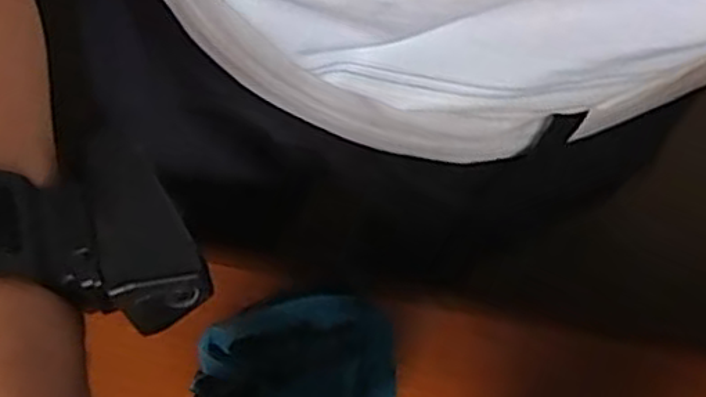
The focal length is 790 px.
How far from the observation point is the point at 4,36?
0.273m

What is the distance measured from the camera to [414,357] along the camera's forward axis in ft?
1.640

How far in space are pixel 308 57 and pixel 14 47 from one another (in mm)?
111

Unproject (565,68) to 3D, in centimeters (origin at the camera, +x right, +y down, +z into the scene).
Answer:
(7.5, -4.7, 29.9)

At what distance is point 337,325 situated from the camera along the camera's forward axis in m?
0.417

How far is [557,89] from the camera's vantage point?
306 millimetres

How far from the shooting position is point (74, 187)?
257mm

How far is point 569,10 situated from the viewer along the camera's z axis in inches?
11.12

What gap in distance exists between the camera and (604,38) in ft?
0.947

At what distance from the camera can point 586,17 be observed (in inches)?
11.16

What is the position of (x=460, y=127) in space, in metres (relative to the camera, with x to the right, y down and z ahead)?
(0.046, -0.032, 0.367)

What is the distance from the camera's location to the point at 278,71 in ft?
1.163

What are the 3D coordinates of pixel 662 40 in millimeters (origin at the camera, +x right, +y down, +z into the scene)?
(104, -55, 287)
